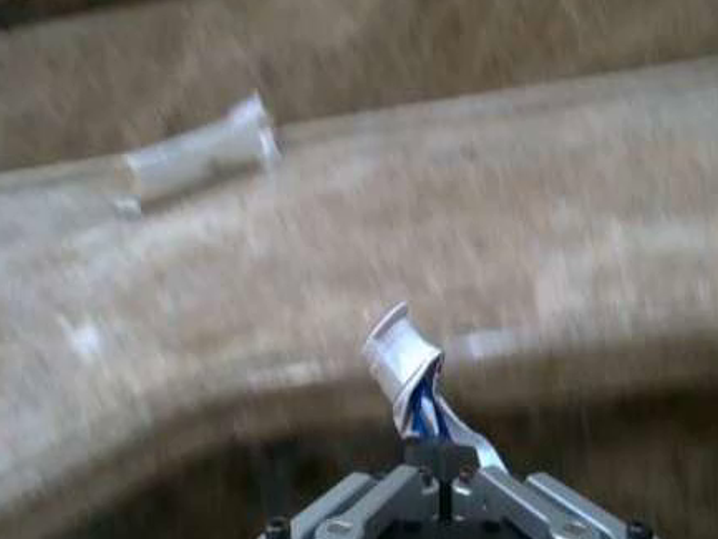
* **the white-and-blue mini tube at (x=407, y=359) z-depth:** 9.6 inches
* **point (x=199, y=490) vs point (x=289, y=53) nearer camera:** point (x=199, y=490)
* **distance from camera to point (x=584, y=38):** 23.2 inches
* **distance point (x=297, y=218) to the white-and-blue mini tube at (x=407, y=359):** 9.5 inches
* **viewer distance to point (x=609, y=281):** 11.6 inches
* **camera depth of point (x=297, y=218):** 18.4 inches
* **farther from viewpoint point (x=508, y=35) vs point (x=367, y=221):** point (x=508, y=35)
* **distance from point (x=508, y=35) to point (x=609, y=281):** 14.5 inches
